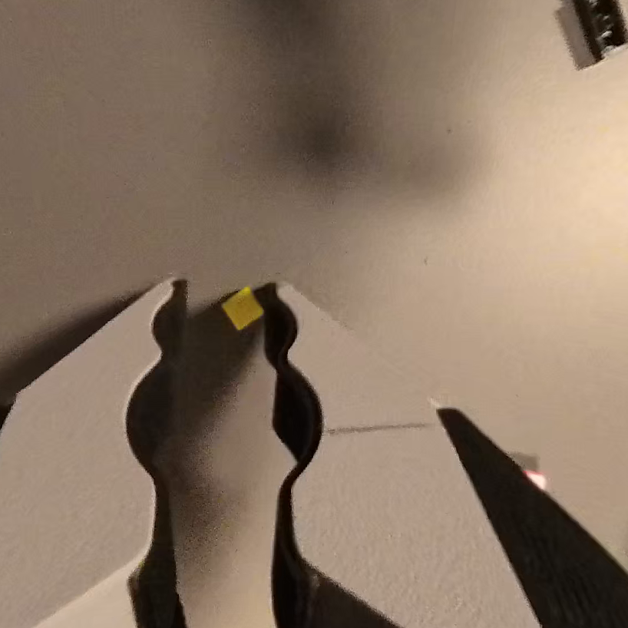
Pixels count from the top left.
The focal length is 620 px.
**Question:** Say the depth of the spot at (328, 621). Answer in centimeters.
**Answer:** The depth is 6.9 centimeters.

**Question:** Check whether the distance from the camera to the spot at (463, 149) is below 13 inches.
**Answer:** Yes.

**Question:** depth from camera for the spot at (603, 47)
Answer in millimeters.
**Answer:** The depth is 168 millimeters.

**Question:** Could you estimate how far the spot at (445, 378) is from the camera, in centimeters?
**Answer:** Maybe 16.5 centimeters.

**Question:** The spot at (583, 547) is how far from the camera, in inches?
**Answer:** Looks like 3.1 inches.

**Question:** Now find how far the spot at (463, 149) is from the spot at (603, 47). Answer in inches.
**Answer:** It comes to 1.6 inches.

